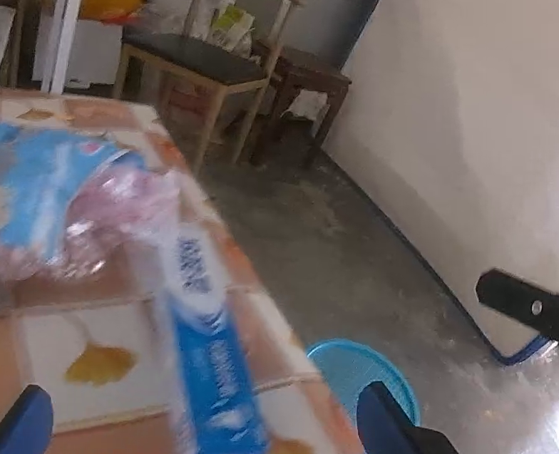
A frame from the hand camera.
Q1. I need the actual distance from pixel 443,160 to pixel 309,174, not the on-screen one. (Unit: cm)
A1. Close to 58.4 centimetres.

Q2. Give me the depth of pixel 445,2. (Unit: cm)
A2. I'd estimate 160.0 centimetres.

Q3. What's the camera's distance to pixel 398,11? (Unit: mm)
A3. Looks like 1801 millimetres.

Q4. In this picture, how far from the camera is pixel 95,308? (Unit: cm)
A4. The camera is 30.2 centimetres from pixel 95,308.

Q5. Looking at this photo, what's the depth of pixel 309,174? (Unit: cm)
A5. Somewhere near 189.5 centimetres.

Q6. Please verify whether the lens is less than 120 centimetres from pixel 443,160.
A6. nope

